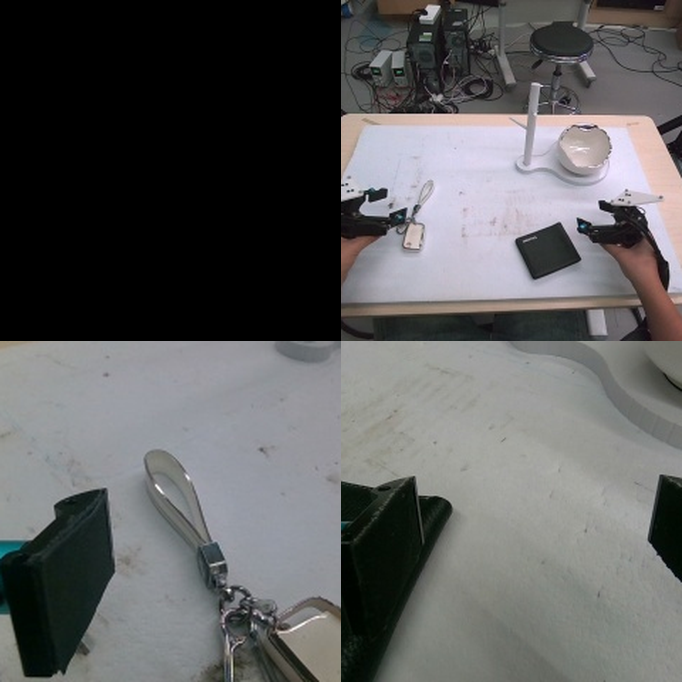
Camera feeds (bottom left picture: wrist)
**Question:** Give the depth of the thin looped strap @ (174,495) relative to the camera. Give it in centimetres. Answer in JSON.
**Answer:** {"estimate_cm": 21.3}

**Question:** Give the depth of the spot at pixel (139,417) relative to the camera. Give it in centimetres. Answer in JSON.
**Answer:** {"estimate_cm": 27.6}

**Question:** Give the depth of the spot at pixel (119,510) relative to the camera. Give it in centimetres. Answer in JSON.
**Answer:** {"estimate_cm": 21.1}

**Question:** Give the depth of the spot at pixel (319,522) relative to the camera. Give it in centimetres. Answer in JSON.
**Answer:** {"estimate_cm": 20.4}

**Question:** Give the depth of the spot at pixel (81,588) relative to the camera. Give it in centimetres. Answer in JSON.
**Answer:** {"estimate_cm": 8.5}

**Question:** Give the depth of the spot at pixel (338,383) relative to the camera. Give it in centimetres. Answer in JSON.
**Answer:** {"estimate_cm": 32.0}

